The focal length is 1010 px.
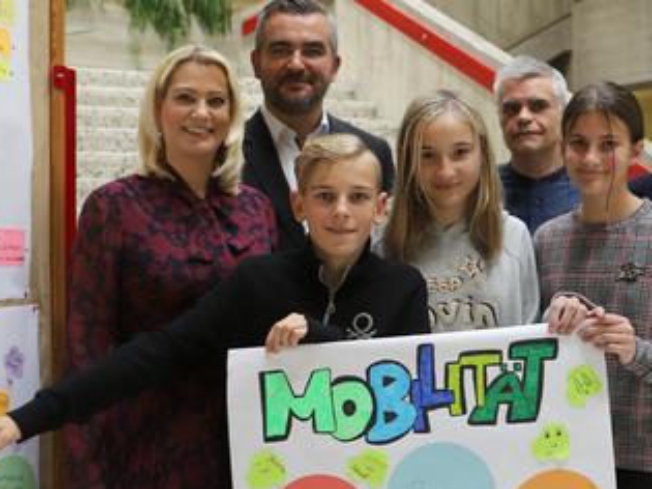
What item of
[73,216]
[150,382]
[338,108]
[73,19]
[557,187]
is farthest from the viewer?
[73,19]

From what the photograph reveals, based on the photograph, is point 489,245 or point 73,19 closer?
point 489,245

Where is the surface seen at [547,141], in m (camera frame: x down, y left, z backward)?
(-0.26, -0.56, -2.64)

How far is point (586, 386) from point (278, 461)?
1.97 ft

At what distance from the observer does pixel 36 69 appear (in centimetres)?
216

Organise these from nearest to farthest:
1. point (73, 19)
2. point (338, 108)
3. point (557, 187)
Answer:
point (557, 187)
point (338, 108)
point (73, 19)

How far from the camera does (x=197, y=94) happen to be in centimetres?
203

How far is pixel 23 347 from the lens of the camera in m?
2.12

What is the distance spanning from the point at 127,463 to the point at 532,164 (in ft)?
4.33

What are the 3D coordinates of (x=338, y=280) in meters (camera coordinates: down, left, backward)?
(0.07, -0.02, -1.95)

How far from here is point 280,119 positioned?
2.62 meters

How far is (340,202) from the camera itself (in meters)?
1.87

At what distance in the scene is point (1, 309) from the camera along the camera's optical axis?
2058 mm

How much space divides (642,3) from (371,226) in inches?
323

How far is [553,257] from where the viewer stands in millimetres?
2187

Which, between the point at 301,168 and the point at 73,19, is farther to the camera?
the point at 73,19

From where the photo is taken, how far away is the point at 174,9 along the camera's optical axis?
949 centimetres

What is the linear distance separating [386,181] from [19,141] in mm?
868

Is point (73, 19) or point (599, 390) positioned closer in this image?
point (599, 390)

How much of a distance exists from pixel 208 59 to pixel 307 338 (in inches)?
24.3

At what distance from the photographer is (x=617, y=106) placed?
2.09 metres

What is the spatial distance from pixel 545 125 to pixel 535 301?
0.66 m

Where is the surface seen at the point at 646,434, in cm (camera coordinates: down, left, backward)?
(38, -64, -206)
